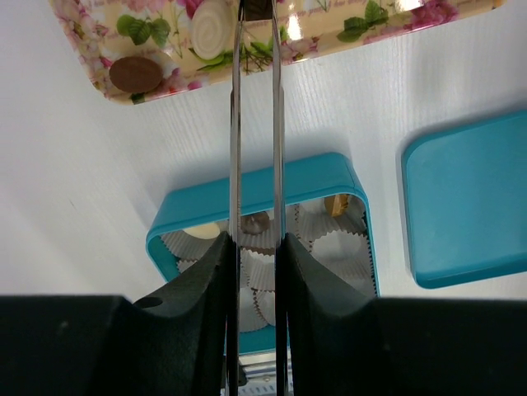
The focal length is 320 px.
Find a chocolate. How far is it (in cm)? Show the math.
Pixel: (136, 74)
Opposite edges: (109, 74), (161, 74)
Size in the image = 161 - 109 = 52 px
Actual size ≈ 3.6 cm
Depth = focal length × actual size / size in the image = 320 × 3.6 / 52 = 22.2 cm
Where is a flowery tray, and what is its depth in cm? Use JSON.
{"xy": [107, 30], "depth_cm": 22.6}
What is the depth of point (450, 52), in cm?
23.2
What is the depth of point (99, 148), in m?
0.28
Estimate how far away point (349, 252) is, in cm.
33.6
